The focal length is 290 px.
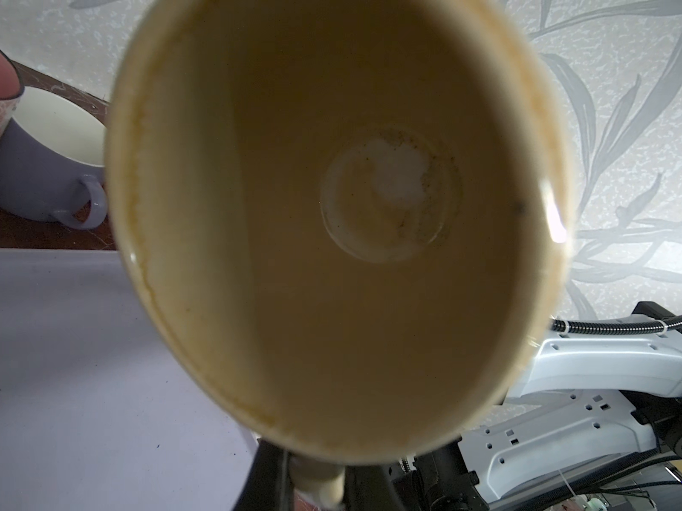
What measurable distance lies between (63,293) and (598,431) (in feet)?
1.848

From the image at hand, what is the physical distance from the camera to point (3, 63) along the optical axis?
206 millimetres

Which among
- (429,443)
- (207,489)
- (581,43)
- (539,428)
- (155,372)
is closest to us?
(429,443)

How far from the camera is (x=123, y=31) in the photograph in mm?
443

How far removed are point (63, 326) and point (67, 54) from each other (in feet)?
1.411

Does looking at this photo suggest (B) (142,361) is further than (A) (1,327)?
Yes

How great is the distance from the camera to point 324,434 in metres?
0.063

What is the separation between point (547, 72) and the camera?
2.075 ft

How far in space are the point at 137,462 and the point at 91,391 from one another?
0.066 metres

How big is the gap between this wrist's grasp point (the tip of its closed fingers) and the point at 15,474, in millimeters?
231

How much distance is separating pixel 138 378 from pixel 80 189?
0.586ft

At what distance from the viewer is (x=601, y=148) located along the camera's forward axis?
605 mm

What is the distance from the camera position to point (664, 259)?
0.578 meters

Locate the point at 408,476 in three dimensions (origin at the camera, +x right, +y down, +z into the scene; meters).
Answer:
(0.095, 0.292, 0.412)

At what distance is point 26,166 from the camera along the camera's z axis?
233 millimetres

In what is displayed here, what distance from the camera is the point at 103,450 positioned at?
0.700ft

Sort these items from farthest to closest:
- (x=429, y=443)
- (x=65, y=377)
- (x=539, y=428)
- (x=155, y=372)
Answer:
(x=539, y=428) > (x=155, y=372) > (x=65, y=377) > (x=429, y=443)

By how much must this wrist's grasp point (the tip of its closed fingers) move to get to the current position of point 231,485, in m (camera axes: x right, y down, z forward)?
(-0.102, 0.158, 0.181)

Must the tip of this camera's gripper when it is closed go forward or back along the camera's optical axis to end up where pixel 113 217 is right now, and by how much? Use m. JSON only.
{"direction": "back", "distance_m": 0.037}

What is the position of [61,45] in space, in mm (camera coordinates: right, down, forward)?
(-418, -294, 407)

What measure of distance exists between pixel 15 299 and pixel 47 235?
0.258ft

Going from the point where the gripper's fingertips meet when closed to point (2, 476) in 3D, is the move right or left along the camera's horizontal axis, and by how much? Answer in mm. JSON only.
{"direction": "left", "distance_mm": 205}

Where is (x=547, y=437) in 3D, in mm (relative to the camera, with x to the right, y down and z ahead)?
(239, 198, 347)

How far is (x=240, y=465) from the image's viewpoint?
29.4 cm

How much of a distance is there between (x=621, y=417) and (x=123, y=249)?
0.467m

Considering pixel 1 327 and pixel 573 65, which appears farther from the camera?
pixel 573 65
